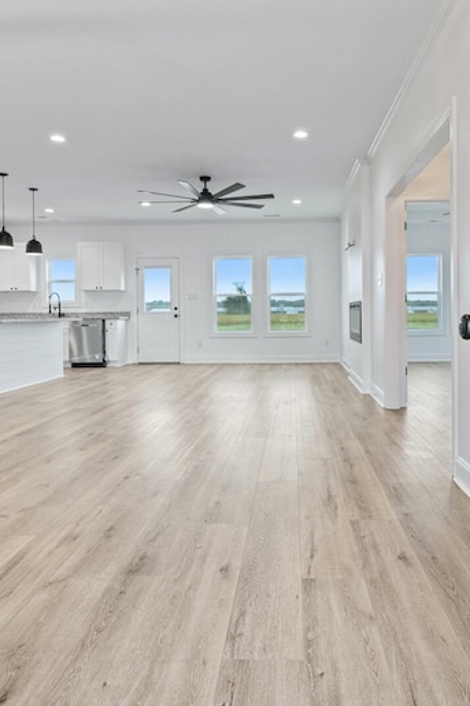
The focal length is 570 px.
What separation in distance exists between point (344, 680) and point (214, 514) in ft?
4.22

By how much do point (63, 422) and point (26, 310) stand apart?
6.45 meters

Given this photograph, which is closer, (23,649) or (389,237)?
(23,649)

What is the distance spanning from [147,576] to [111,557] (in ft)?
0.78

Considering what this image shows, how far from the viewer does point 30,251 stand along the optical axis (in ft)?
28.0

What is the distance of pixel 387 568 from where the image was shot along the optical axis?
80.4 inches

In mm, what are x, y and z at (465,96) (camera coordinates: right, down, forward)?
(1196, -1333, 2792)

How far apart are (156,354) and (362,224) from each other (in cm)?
539

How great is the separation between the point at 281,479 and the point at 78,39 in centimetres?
293

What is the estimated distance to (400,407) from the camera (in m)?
5.47

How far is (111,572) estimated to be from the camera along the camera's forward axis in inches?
83.1

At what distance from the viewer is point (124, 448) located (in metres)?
4.05

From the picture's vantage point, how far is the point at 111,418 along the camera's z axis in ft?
17.2

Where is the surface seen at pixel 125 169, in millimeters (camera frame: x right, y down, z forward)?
(-1294, -2225, 6851)

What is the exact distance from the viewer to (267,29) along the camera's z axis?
3333 mm

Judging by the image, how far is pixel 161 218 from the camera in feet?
33.1

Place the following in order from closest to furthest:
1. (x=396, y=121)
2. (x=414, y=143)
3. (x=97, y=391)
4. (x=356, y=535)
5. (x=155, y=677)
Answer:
(x=155, y=677) → (x=356, y=535) → (x=414, y=143) → (x=396, y=121) → (x=97, y=391)

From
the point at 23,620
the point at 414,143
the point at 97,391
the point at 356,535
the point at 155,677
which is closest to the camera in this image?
the point at 155,677

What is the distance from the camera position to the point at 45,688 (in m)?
1.49

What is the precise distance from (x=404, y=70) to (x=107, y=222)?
25.0 ft

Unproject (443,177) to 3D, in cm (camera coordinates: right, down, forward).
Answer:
(242, -204, 631)

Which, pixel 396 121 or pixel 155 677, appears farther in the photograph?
pixel 396 121

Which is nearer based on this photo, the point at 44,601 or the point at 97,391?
the point at 44,601
